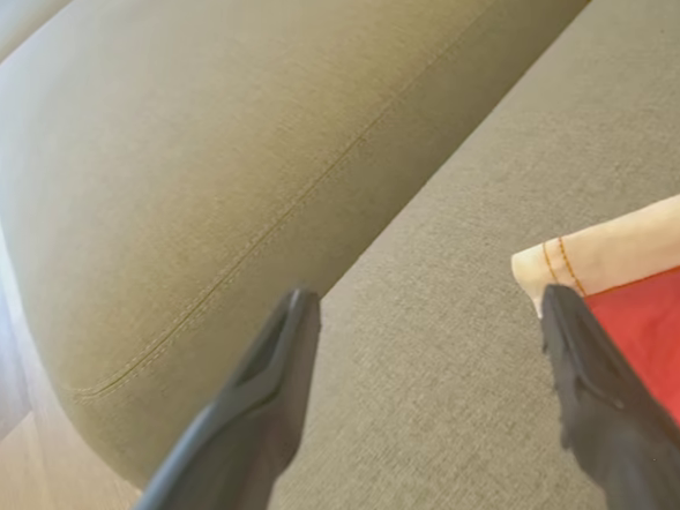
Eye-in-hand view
Measured from the camera, the spot at (412, 98) is 43 cm away.
The camera is separated from the spot at (258, 60) by 53 cm.
The distance from the camera to the spot at (520, 175) is 25 cm.
The spot at (463, 250) sits 24 cm from the camera.
The spot at (606, 92) is at a depth of 25 cm.
